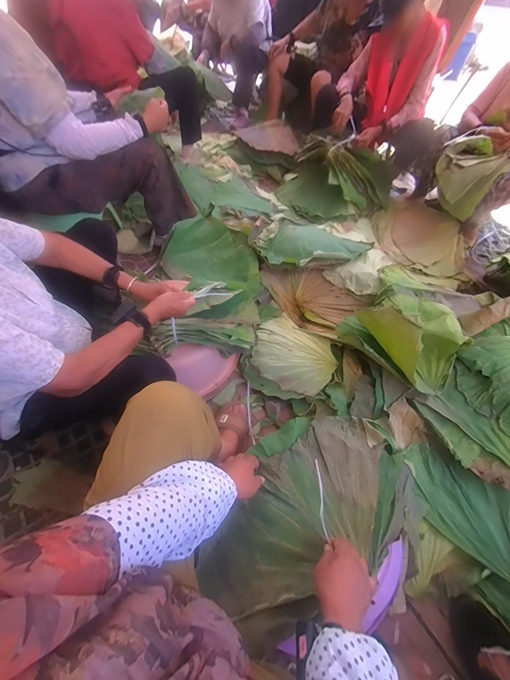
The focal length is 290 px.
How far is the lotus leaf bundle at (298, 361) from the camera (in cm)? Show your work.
Endpoints: (249, 360), (336, 360)
True size ≈ 31.4 cm
Apparent size = 336 − 249 = 87 px
Distance from the camera = focal length × true size ÷ apparent size = 290 × 31.4 ÷ 87 = 104.7 cm
